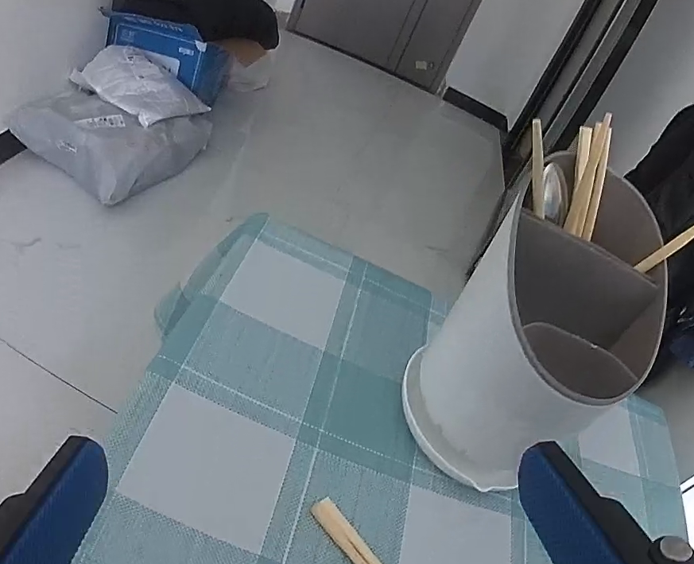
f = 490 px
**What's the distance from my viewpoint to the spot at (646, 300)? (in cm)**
24.7 cm

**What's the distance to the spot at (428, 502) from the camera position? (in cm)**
25.9 cm

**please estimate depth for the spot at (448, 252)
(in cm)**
130.6 cm

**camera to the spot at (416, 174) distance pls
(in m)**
1.580 m

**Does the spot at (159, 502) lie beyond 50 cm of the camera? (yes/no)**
no

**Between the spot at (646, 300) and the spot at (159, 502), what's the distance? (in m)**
0.281 m

